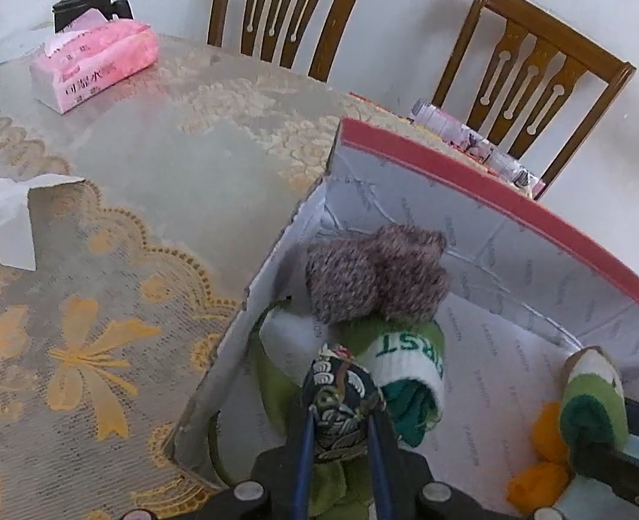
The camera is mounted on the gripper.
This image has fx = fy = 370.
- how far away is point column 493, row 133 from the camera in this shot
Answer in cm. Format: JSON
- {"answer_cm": 79.8}
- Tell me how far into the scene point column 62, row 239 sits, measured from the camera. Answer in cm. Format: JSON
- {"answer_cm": 21.1}
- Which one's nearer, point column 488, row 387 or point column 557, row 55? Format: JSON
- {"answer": "point column 488, row 387"}
